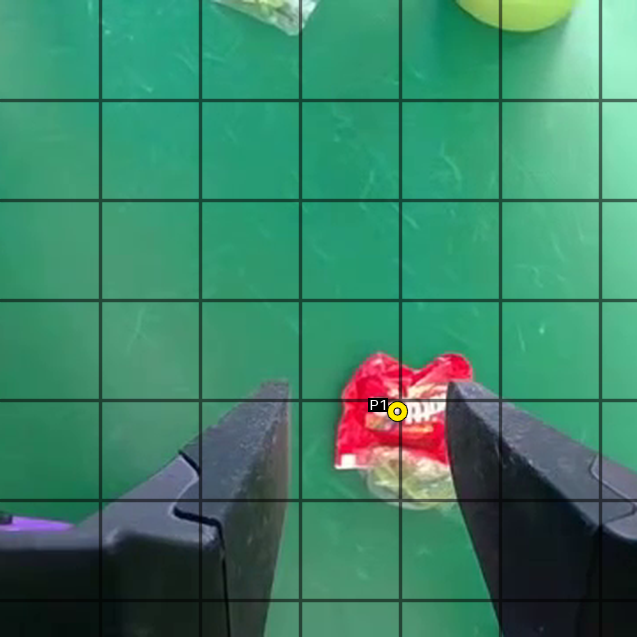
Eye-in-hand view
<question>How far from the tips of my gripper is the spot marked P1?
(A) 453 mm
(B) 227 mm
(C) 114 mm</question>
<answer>B</answer>
